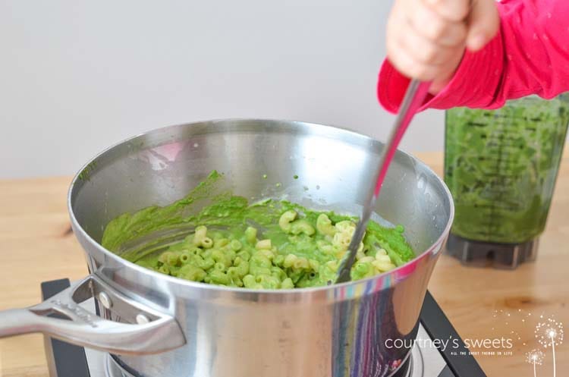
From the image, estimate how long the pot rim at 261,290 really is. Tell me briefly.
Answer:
around 25.5 centimetres
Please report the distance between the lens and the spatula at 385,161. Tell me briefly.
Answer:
Approximately 67.2 centimetres.
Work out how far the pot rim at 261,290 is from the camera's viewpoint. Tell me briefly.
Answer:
63.5 centimetres or so.
